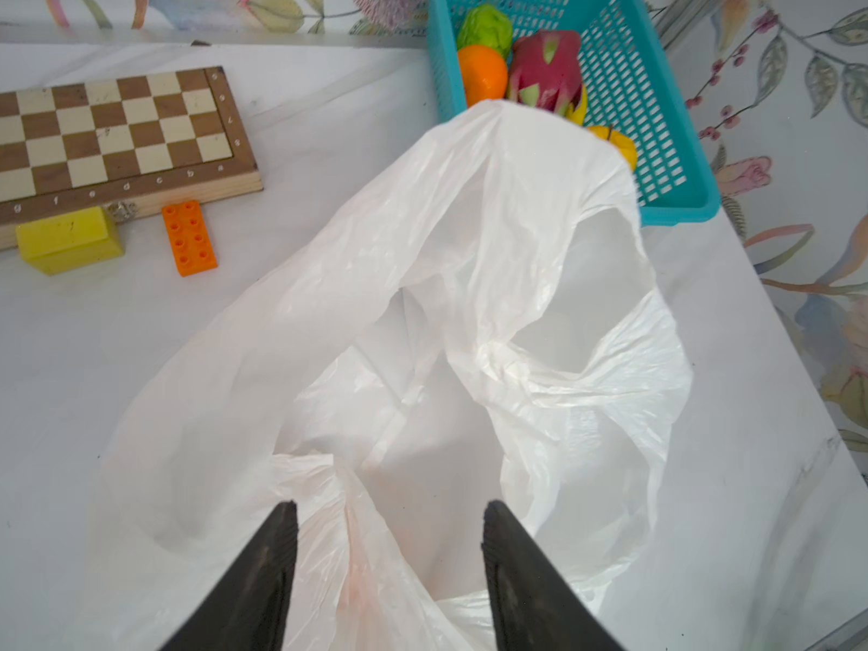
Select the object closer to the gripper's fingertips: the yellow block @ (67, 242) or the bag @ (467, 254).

the bag

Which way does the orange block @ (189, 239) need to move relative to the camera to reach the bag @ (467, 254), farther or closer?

closer

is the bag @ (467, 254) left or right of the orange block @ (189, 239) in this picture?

right

